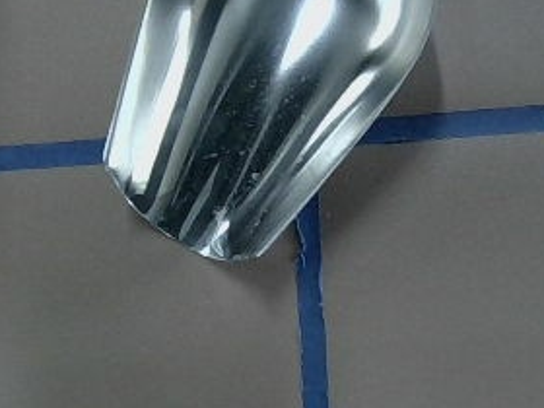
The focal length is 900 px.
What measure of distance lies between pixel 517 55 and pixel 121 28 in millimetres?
153

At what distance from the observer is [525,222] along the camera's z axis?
0.331 m

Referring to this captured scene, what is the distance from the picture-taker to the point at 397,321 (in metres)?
0.334

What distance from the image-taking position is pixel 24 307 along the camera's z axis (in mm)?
355

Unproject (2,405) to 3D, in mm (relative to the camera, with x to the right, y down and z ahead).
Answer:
(-106, 79, 352)

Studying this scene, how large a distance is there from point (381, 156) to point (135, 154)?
92mm

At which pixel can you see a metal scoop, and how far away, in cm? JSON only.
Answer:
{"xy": [271, 39], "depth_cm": 32.4}

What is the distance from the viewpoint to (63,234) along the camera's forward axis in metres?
0.356

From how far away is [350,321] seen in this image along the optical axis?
0.336 m

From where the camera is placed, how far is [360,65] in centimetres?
31.8

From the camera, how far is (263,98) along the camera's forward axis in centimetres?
32.6

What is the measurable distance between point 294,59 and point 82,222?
0.106 meters

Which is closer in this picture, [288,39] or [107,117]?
[288,39]

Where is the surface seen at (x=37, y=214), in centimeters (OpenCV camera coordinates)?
(-9.2, 0.4, 35.8)

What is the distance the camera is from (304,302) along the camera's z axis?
339mm

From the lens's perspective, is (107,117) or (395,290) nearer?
(395,290)

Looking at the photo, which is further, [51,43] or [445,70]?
[51,43]

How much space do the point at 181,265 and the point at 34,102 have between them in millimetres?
89
